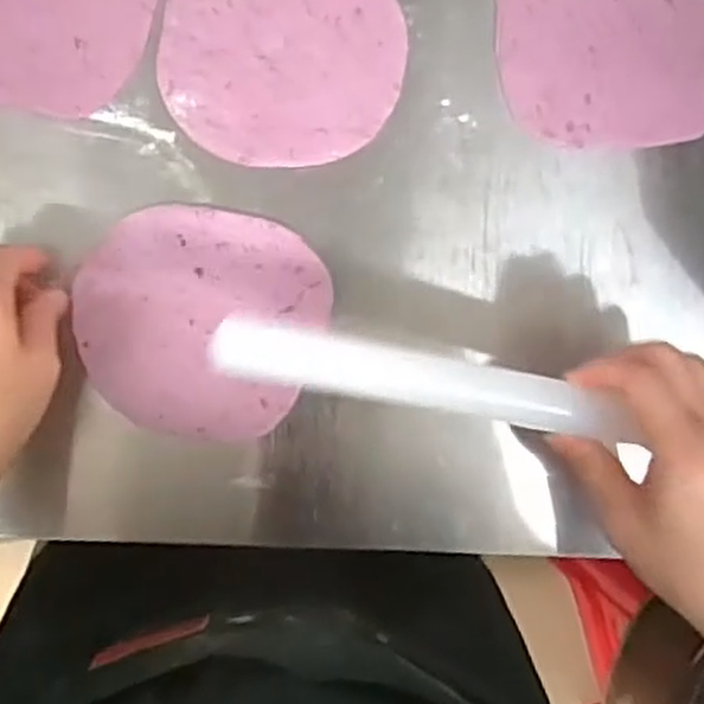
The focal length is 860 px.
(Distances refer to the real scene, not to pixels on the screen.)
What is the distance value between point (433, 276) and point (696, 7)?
0.21 metres

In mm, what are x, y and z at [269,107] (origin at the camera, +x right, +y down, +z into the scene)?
(-47, -140, 480)

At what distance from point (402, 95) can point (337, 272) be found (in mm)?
109

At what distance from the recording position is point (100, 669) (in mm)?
464

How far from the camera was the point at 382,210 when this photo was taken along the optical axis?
0.50 m

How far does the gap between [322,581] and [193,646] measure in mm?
132

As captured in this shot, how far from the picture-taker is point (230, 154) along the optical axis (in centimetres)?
47.7

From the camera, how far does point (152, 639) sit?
47.0cm

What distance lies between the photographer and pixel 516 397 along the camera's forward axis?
0.43 meters

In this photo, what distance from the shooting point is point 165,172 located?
480 millimetres

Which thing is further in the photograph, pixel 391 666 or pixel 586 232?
pixel 586 232

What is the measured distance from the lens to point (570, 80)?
49.2 centimetres

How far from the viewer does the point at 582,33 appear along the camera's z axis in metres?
0.49

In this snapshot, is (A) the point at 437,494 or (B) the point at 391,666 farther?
(A) the point at 437,494

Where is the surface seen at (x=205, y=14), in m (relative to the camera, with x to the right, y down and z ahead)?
(-0.083, -0.192, 0.470)

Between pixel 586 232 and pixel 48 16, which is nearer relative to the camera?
pixel 48 16

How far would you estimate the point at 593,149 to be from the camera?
1.635 feet

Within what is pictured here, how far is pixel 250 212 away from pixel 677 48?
260 mm

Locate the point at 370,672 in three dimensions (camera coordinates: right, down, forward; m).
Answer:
(0.008, 0.156, 0.445)

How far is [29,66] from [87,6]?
4.8cm

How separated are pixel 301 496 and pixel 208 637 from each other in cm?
9.9
